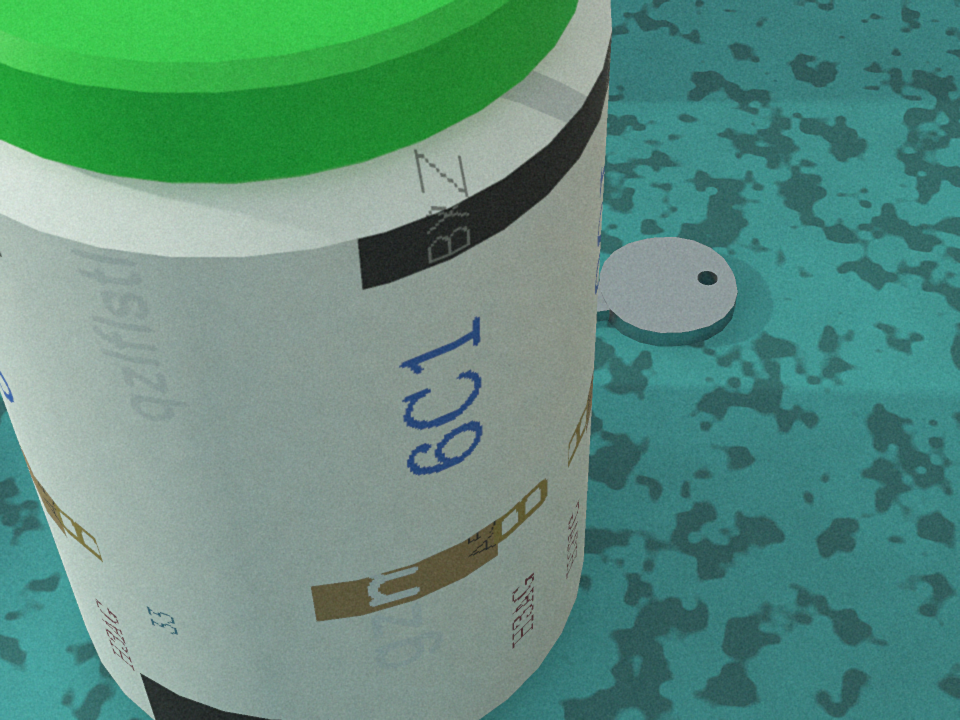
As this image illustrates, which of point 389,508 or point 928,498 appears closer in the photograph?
point 389,508

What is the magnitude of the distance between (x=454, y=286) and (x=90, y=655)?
0.119 meters

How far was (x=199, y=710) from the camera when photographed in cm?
22.9

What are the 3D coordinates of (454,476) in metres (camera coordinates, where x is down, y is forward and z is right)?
(0.014, 0.194, -0.003)

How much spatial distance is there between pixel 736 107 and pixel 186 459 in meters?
0.202

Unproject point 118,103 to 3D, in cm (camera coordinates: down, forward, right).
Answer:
(-2.4, 14.9, -3.4)

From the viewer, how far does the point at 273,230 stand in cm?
15.8

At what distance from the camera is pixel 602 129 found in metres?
0.188

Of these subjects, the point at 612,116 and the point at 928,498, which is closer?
the point at 928,498

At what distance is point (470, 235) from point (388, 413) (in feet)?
0.082

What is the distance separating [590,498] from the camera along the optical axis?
27.7 cm

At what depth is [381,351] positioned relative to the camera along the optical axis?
172 mm

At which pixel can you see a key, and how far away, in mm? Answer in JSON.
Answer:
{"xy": [666, 291], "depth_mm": 306}

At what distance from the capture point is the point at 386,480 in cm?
18.9

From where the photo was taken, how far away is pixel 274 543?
19.4 centimetres

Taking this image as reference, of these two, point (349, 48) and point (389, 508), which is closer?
point (349, 48)

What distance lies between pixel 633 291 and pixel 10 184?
6.42 inches

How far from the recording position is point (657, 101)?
352 millimetres
